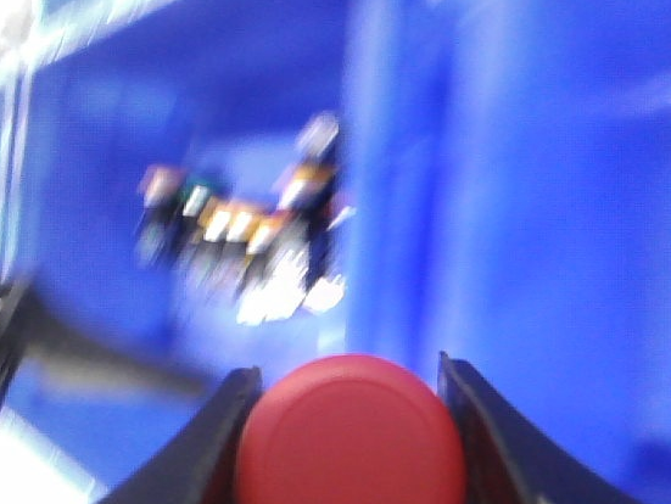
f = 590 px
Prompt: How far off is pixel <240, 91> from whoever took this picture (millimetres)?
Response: approx. 449 millimetres

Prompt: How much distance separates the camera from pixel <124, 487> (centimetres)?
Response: approx. 7.7 centimetres

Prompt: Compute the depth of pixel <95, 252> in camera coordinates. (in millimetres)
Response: approx. 531 millimetres

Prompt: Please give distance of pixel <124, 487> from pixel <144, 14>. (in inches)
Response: approx. 12.1 inches

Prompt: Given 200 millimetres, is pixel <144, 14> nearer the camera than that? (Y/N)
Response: N

